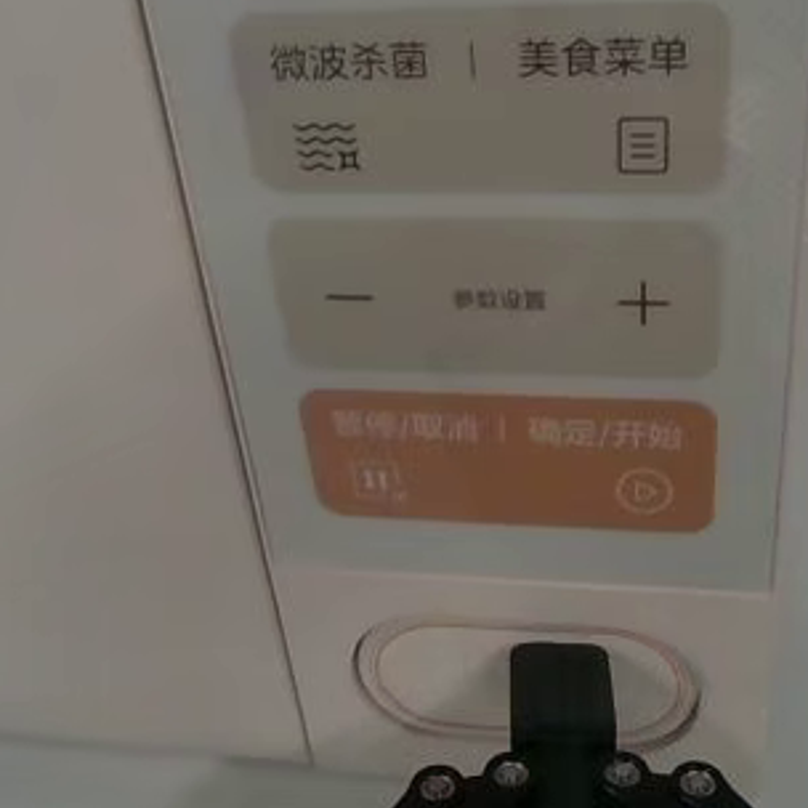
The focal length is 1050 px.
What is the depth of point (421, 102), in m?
0.125
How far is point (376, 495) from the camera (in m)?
0.157
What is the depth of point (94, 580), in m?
0.178
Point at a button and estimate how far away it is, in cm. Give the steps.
Pixel: (439, 296)
Edge pixels: (280, 299), (718, 299)
Size in pixels = 718 - 280 = 438 px
Physical size ~ 5.8 cm
Depth = focal length * physical size / size in pixels = 1050 * 5.8 / 438 = 13.9 cm
